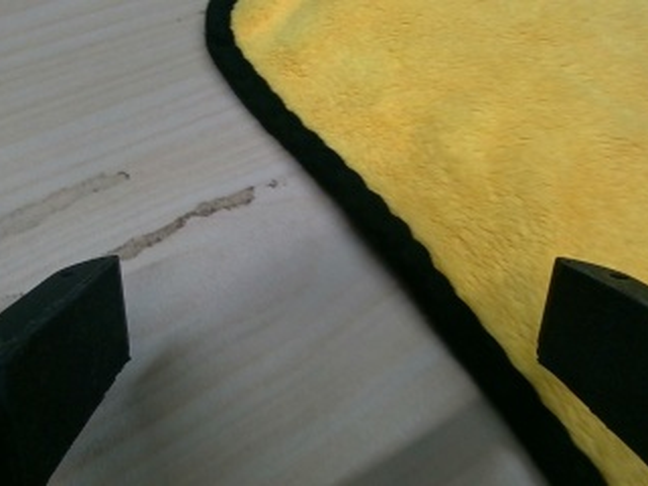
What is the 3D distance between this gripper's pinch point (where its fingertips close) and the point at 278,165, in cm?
3.8

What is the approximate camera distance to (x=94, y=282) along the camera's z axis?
7.2cm

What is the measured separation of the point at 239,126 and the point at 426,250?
68 mm

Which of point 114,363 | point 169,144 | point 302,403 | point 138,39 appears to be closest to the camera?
point 114,363

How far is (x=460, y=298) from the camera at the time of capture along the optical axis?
0.375 ft

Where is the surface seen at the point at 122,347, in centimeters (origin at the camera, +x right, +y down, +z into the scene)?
(-4.0, 2.1, 8.4)

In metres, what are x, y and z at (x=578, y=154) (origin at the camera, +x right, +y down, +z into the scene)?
(0.076, -0.027, 0.138)

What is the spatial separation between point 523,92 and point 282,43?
0.272 feet

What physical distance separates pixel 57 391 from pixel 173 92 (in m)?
0.107

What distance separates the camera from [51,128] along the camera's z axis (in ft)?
0.433

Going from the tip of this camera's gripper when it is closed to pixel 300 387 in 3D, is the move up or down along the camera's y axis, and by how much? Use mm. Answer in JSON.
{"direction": "down", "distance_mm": 26}

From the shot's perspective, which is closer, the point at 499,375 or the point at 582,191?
the point at 499,375

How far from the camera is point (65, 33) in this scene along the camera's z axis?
0.152 metres

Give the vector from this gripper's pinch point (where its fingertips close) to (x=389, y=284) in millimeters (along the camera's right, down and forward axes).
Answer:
(15, 3, 1)

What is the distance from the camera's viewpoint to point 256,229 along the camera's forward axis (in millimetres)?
120

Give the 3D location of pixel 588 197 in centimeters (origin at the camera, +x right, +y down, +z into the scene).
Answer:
(7.6, -1.3, 13.1)

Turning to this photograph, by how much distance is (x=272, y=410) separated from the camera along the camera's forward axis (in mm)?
99

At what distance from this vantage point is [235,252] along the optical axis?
0.117 meters

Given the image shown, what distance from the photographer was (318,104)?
14.2 centimetres

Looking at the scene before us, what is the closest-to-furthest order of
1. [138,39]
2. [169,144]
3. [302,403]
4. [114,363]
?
[114,363]
[302,403]
[169,144]
[138,39]

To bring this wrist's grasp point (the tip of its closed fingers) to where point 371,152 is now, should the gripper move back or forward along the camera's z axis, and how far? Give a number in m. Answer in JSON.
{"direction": "forward", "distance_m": 0.020}

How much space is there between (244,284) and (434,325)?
49 mm

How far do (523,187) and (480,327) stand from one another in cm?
4.6

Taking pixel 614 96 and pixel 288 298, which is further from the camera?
pixel 614 96

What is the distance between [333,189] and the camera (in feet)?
0.418

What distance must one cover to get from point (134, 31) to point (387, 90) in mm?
94
